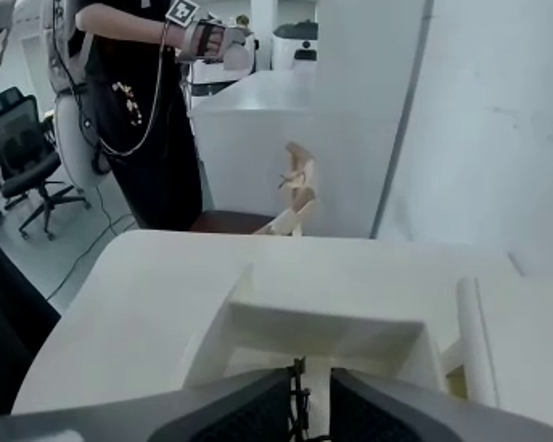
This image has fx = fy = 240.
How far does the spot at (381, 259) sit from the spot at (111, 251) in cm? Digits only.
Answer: 28.1
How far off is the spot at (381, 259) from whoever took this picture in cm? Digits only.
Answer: 20.9
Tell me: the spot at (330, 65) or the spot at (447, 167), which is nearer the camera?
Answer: spot at (447, 167)
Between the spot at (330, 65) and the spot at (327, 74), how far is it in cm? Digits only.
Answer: 2.5
